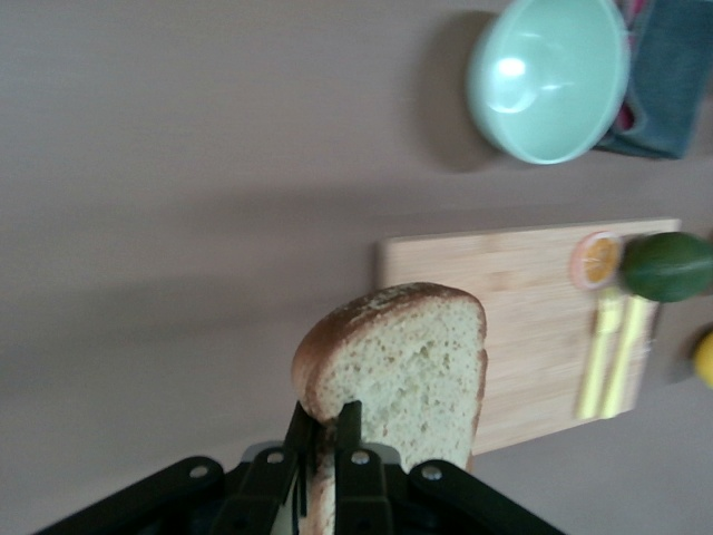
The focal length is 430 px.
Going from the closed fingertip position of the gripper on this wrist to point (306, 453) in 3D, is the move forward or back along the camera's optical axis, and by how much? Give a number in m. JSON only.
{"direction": "back", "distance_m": 0.035}

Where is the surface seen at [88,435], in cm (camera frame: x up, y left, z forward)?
(-12.5, 20.3, 32.1)

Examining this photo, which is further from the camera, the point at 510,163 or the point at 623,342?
the point at 623,342

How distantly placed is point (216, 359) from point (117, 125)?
0.180m

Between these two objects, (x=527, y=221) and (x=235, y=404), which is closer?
(x=235, y=404)

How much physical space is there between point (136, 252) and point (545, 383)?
40.7cm

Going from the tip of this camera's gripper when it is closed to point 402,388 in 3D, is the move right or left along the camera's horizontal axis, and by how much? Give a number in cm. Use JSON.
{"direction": "right", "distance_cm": 2.7}

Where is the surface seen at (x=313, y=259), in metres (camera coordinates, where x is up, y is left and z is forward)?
(0.008, 0.036, 0.340)

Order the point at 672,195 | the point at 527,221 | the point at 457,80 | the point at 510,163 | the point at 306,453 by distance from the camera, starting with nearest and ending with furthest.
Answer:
1. the point at 306,453
2. the point at 457,80
3. the point at 510,163
4. the point at 527,221
5. the point at 672,195

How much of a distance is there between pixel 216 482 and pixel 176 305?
0.758ft

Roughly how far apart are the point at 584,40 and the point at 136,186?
1.118 ft

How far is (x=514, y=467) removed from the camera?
495mm

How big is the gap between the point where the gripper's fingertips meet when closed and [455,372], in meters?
0.057

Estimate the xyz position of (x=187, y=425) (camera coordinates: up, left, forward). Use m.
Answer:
(-0.126, 0.138, 0.345)

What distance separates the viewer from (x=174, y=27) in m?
0.265

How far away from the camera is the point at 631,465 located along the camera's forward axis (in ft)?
1.899

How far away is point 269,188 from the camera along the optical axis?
313mm

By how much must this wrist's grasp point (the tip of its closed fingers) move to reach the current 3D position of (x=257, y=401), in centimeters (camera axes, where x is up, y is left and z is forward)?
(-5.1, 7.4, 19.7)

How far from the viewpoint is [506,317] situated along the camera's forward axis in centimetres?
40.6

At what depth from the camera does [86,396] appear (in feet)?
1.024

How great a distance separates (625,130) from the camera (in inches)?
14.31

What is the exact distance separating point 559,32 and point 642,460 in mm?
564

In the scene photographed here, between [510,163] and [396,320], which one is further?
[510,163]

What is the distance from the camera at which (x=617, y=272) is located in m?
0.432

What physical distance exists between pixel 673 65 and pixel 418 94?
24.7 cm

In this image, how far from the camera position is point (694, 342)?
54.7 centimetres

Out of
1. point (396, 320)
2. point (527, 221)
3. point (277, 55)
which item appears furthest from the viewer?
point (527, 221)
